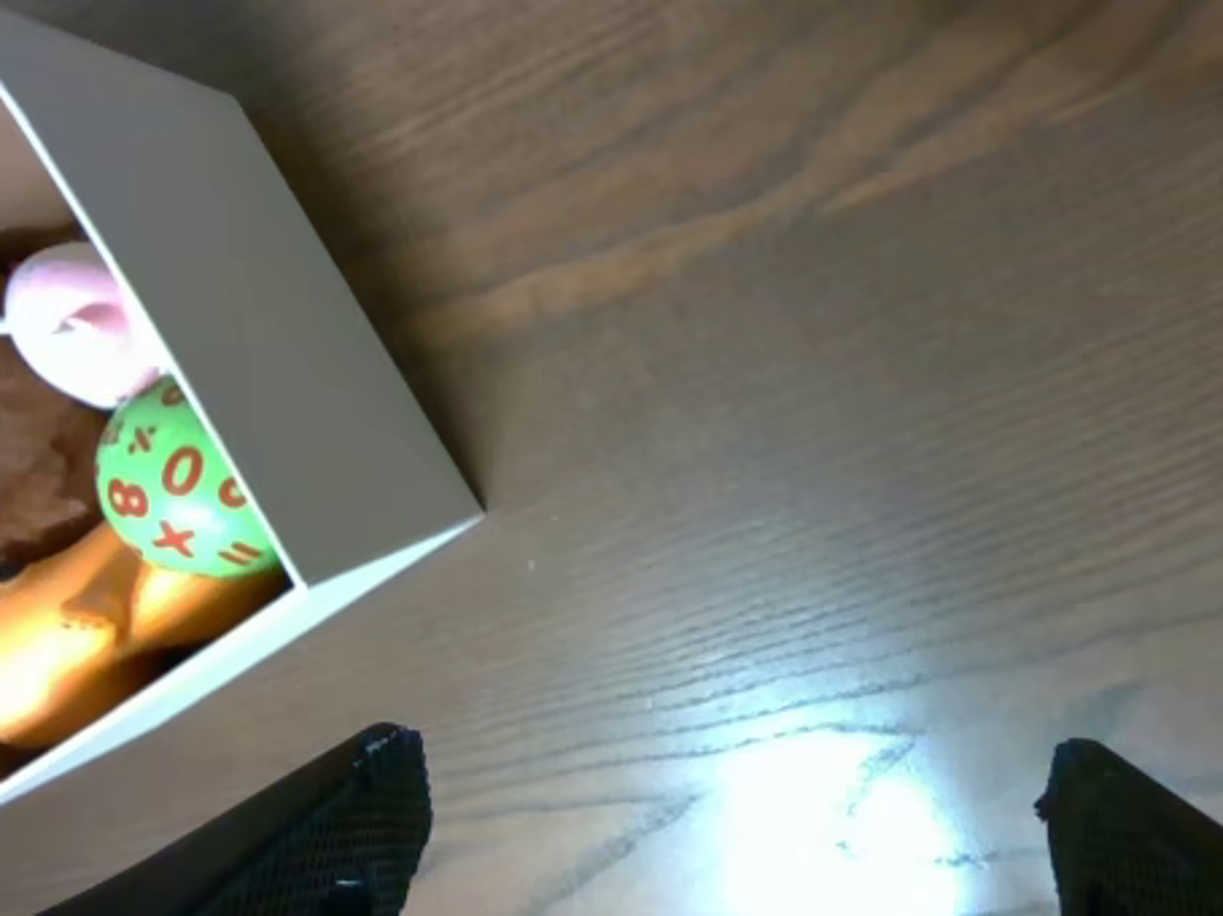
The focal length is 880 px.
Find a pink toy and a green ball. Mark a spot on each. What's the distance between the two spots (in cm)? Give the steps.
Pink toy: at (82, 335), depth ≈ 28.7 cm
Green ball: at (179, 510), depth ≈ 24.0 cm
Difference across the image ≈ 8.4 cm
Depth difference = 28.7 − 24.0 = 4.7 cm
Straight-line distance = √(difference across the image² + depth difference²) = √(8.4² + 4.7²) = 9.6 cm
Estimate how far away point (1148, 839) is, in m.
0.073
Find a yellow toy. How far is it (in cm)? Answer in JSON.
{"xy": [33, 645], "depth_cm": 29.0}
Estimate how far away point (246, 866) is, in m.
0.064
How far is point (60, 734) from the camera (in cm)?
30.2
